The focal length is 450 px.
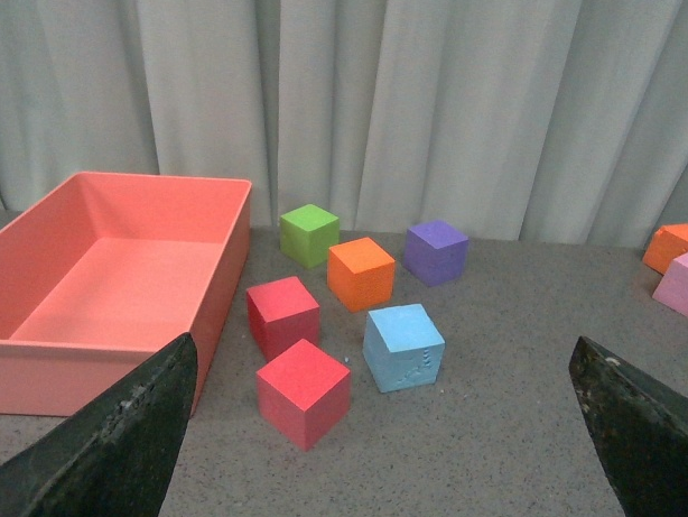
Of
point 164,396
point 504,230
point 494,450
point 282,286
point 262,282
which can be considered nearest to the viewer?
point 164,396

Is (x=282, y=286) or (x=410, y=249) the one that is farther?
(x=410, y=249)

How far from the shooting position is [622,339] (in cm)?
54.1

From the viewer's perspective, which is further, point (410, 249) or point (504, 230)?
point (504, 230)

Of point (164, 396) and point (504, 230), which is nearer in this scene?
point (164, 396)

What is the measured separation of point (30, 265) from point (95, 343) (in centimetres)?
12.7

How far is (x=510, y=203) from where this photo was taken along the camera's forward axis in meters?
0.70

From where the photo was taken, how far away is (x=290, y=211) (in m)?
0.70

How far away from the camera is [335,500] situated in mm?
349

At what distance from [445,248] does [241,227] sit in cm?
26.1

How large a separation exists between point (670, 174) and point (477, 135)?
304mm

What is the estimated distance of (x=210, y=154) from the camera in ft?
2.17

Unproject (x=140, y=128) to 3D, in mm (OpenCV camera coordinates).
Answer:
(-299, -191, 656)

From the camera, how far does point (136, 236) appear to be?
0.65 meters

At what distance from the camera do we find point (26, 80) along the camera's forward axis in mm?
624

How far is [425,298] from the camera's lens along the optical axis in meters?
0.58

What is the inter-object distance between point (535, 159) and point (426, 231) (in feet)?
0.68

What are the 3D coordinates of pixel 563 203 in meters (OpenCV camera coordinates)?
(0.341, -0.085, 0.698)

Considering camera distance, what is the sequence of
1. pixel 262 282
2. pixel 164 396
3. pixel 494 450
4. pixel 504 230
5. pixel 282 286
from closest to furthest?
pixel 164 396 < pixel 494 450 < pixel 282 286 < pixel 262 282 < pixel 504 230

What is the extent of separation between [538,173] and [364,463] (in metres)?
0.52

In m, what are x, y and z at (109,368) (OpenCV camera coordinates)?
(-0.187, 0.088, 0.351)

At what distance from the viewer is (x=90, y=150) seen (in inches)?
25.47

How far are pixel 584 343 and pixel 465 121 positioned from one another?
588mm
